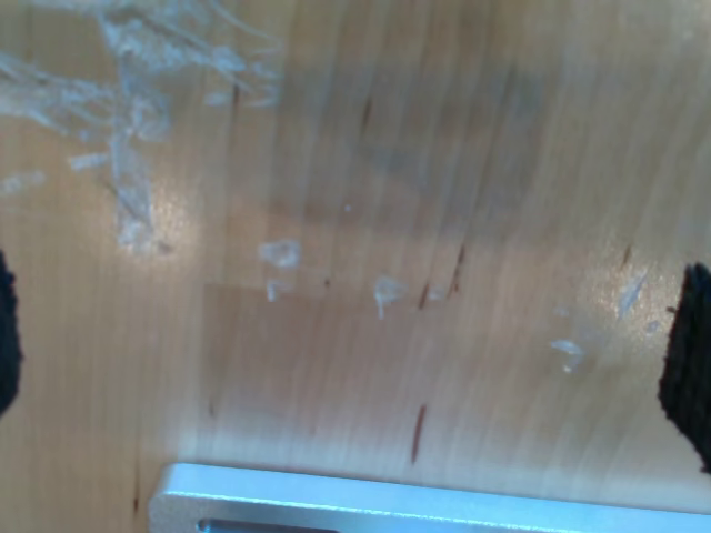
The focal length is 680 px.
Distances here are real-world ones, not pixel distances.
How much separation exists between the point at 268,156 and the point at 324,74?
0.052 feet

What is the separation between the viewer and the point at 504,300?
0.119m

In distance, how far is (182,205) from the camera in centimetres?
11.1

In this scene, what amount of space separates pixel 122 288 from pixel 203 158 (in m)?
0.030

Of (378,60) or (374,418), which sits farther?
(374,418)

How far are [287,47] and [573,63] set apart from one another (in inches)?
1.63

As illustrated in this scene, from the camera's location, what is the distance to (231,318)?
122mm

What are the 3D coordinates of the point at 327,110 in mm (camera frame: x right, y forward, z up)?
(-6, 102, 23)

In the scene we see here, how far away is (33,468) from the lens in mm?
142

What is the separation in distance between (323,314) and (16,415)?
0.066 m

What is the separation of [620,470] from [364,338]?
2.44 inches

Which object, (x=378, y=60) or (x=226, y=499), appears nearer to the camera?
(x=378, y=60)

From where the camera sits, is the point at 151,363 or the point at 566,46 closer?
the point at 566,46

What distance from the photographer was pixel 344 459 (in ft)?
0.458

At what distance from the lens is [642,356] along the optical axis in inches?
4.93

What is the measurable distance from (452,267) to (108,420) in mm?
75

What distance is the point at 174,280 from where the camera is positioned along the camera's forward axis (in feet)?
0.388

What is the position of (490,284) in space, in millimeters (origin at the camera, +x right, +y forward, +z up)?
(22, 118, -4)

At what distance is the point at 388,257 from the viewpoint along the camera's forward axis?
115mm

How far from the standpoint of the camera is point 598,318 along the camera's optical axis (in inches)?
4.76

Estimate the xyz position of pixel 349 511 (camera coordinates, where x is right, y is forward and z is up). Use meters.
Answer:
(-0.003, 0.138, -0.050)
